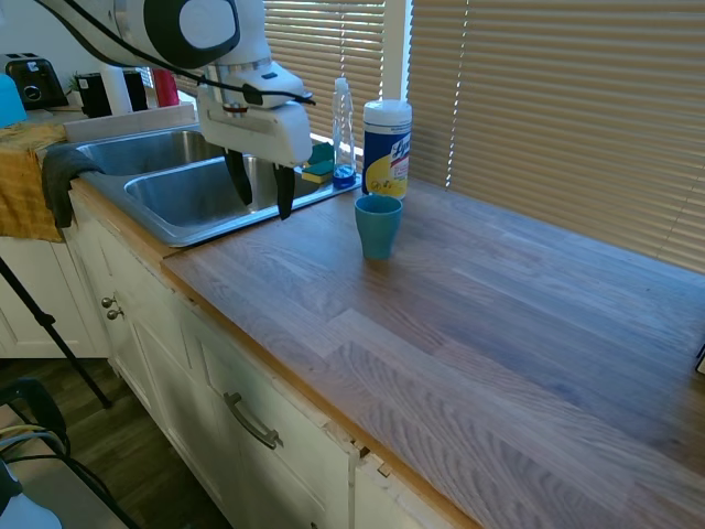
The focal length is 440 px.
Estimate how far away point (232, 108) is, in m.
0.565
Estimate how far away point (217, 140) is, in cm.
64.2
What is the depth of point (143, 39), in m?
0.433
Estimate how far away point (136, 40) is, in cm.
44.0
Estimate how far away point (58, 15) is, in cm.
46.1
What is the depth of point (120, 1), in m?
0.431
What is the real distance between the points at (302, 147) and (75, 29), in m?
0.272
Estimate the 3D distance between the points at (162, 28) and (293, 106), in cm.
16.8
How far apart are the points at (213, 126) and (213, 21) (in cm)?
19.8
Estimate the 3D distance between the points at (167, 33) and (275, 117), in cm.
14.3
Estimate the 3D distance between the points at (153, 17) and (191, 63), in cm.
5.2
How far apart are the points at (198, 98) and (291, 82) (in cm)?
16.5
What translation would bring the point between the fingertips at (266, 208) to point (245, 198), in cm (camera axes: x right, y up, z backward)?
-3.6, 1.7, -1.2
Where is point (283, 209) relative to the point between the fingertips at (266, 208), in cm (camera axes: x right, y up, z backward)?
3.4, -0.7, 4.1
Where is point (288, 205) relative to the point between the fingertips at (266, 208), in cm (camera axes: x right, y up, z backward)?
4.0, 0.0, 3.7
